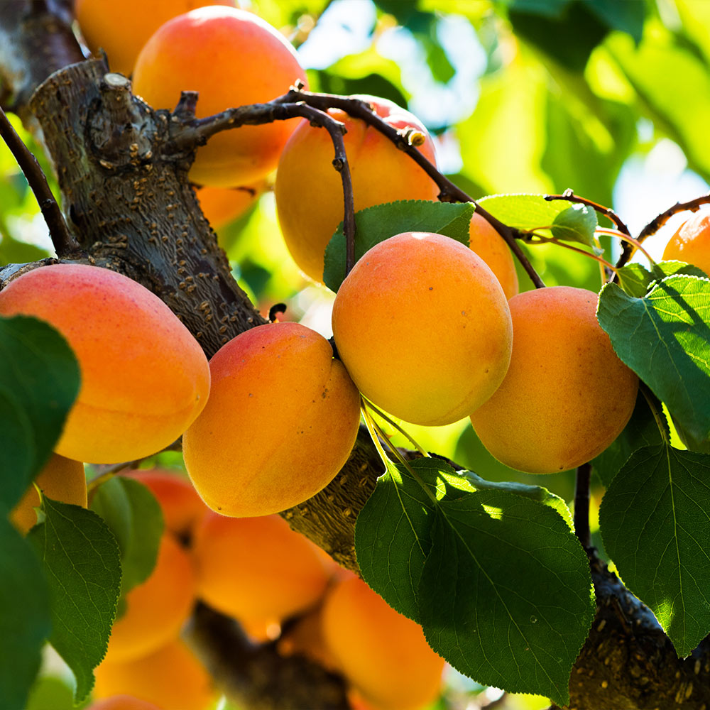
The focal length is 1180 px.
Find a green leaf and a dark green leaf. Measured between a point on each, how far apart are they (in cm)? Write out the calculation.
Green leaf: at (506, 592), depth ≈ 30.4 cm
Dark green leaf: at (79, 584), depth ≈ 30.0 cm
Offset in the image plane ≈ 11.0 cm
Depth offset = 30.4 − 30.0 = 0.4 cm
Straight-line distance = √(offset in the image plane² + depth offset²) = √(11.0² + 0.4²) = 11.0 cm
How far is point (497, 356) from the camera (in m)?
0.299
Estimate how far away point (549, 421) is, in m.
0.320
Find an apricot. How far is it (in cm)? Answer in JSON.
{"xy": [272, 422], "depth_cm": 29.9}
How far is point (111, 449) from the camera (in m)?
0.275
